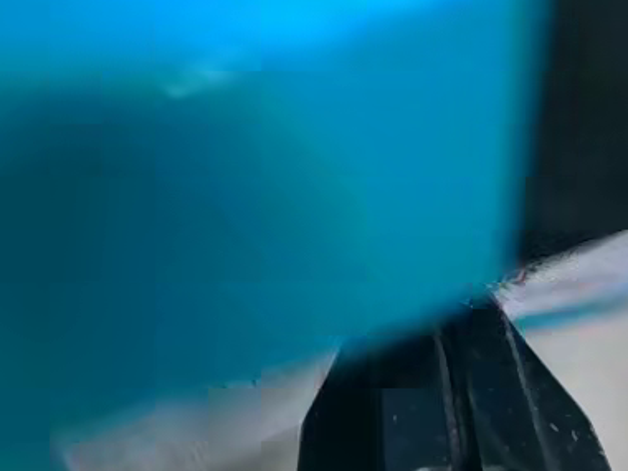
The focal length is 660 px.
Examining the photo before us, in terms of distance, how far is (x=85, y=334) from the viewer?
2.20 inches

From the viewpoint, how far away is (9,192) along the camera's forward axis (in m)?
0.048

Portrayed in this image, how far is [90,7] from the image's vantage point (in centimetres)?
5.4

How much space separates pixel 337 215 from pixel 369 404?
0.066 feet

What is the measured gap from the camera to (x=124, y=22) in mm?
51

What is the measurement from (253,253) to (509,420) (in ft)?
0.096

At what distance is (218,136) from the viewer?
0.049 m

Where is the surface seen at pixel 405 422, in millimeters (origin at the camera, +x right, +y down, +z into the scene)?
(9, 18, 61)

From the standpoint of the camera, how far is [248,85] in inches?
1.90

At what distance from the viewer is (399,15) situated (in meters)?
0.051

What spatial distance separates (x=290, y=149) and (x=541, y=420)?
0.118 ft

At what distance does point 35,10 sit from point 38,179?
0.050ft

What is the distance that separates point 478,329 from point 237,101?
0.125 feet

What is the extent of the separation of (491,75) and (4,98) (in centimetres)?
3.8

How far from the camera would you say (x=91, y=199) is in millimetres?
49

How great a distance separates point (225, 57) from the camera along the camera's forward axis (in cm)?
4.8

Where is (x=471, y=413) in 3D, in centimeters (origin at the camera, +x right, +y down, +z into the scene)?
(1.5, 1.7, 6.1)

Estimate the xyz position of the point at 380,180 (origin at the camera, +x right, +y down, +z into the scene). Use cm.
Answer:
(0.6, -0.5, 5.8)
